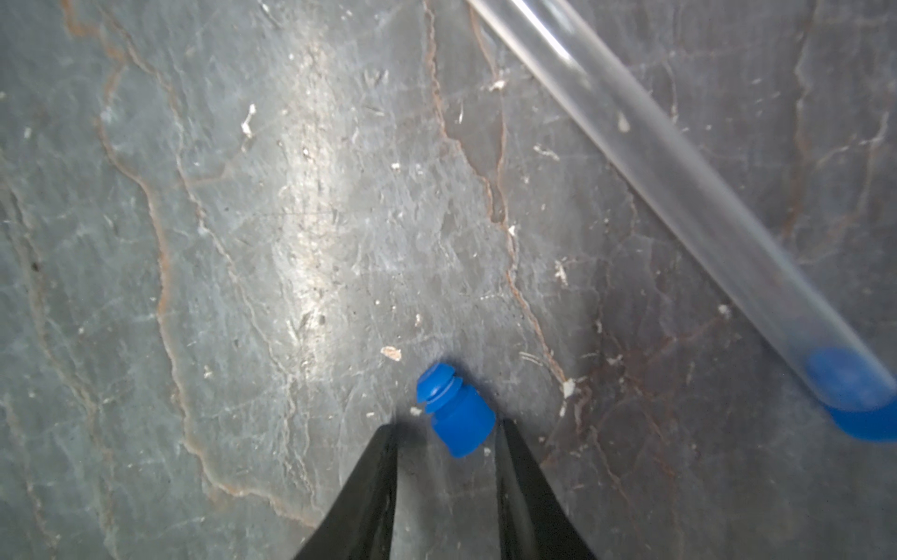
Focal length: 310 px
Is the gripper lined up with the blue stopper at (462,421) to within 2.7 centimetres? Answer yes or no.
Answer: yes
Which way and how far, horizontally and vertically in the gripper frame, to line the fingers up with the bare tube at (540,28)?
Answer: right 1.0 inches / up 4.1 inches
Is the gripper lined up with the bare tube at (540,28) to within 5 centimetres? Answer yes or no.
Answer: no
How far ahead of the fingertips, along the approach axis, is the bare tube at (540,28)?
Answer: 1.5 inches
